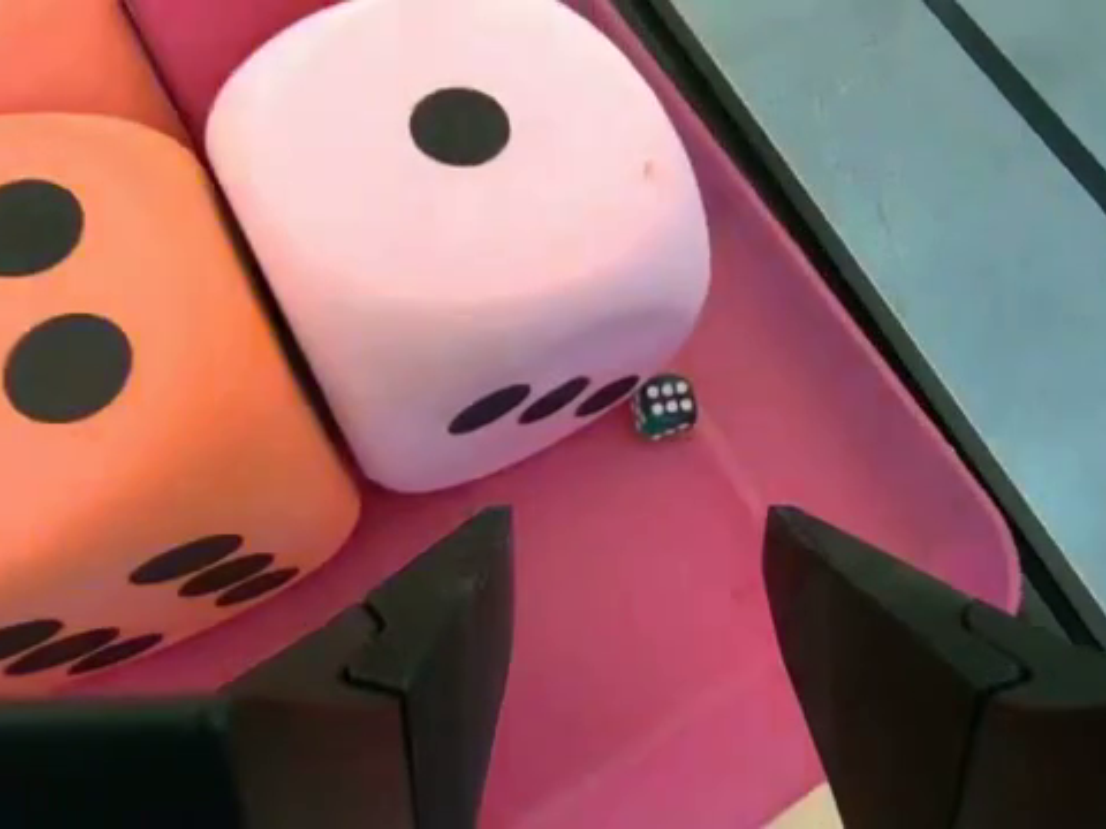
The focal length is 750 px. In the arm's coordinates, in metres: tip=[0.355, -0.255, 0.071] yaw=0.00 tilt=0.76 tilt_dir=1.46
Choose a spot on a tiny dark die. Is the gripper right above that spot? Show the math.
Tiny dark die: at (664, 408)
Spot straight below the gripper: (587, 612)
Gap right in the picture ≈ 0.019 m
Gap up in the picture ≈ 0.052 m
Picture right, in the arm's axes = (cos(yaw), sin(yaw)) = (cos(0.00), sin(0.00)) = (1.000, 0.000)
Picture up, in the arm's axes = (-sin(yaw), cos(yaw)) = (0.000, 1.000)
Move = gap right × picture right + gap up × picture up = 0.019 × (1.000, 0.000) + 0.052 × (0.000, 1.000) = (0.019, 0.052) m
Goal = tip + move = (0.355, -0.255) + (0.019, 0.052) = (0.374, -0.203) m
Length of the move = √(0.019² + 0.052²) = 0.055 m
Lined up (within 0.02 m)? 0.055 ≥ 0.02, so no
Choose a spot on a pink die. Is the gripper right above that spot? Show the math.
Pink die: at (457, 231)
Spot straight below the gripper: (587, 612)
Gap right in the picture ≈ -0.032 m
Gap up in the picture ≈ 0.052 m
Picture right, in the arm's axes = (cos(yaw), sin(yaw)) = (cos(0.00), sin(0.00)) = (1.000, 0.000)
Picture up, in the arm's axes = (-sin(yaw), cos(yaw)) = (0.000, 1.000)
Move = gap right × picture right + gap up × picture up = -0.032 × (1.000, 0.000) + 0.052 × (0.000, 1.000) = (-0.032, 0.052) m
Goal = tip + move = (0.355, -0.255) + (-0.032, 0.052) = (0.323, -0.203) m
Length of the move = √((-0.032)² + 0.052²) = 0.061 m
Lined up (within 0.02 m)? 0.061 ≥ 0.02, so no
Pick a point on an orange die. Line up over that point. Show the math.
Orange die: at (33, 392)
Spot straight below the gripper: (587, 612)
Gap right in the picture ≈ -0.093 m
Gap up in the picture ≈ 0.020 m
Picture right, in the arm's axes = (cos(yaw), sin(yaw)) = (cos(0.00), sin(0.00)) = (1.000, 0.000)
Picture up, in the arm's axes = (-sin(yaw), cos(yaw)) = (0.000, 1.000)
Move = gap right × picture right + gap up × picture up = -0.093 × (1.000, 0.000) + 0.020 × (0.000, 1.000) = (-0.093, 0.020) m
Goal = tip + move = (0.355, -0.255) + (-0.093, 0.020) = (0.262, -0.235) m
Length of the move = √((-0.093)² + 0.020²) = 0.095 m
Lined up already (within 0.02 m)? 0.095 ≥ 0.02, so no
